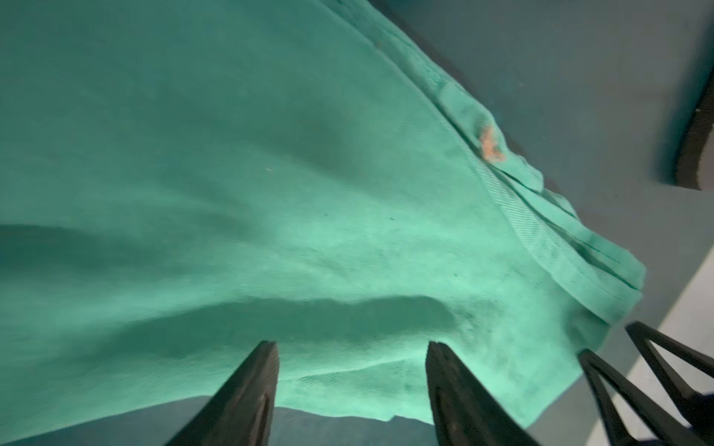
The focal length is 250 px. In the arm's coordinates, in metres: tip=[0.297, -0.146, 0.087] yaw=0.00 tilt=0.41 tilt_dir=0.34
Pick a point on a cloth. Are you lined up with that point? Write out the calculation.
Cloth: at (259, 178)
Going straight down, the gripper lands at: (317, 279)
Error right in the picture ≈ -0.025 m
Error up in the picture ≈ 0.055 m
Picture right, in the arm's axes = (cos(yaw), sin(yaw)) = (cos(0.00), sin(0.00)) = (1.000, 0.000)
Picture up, in the arm's axes = (-sin(yaw), cos(yaw)) = (0.000, 1.000)
Move = error right × picture right + error up × picture up = -0.025 × (1.000, 0.000) + 0.055 × (0.000, 1.000) = (-0.025, 0.055) m
New position = tip + move = (0.297, -0.146) + (-0.025, 0.055) = (0.272, -0.091) m
Length of the move = √((-0.025)² + 0.055²) = 0.060 m
Lined up (within 0.02 m)? 0.060 ≥ 0.02, so no
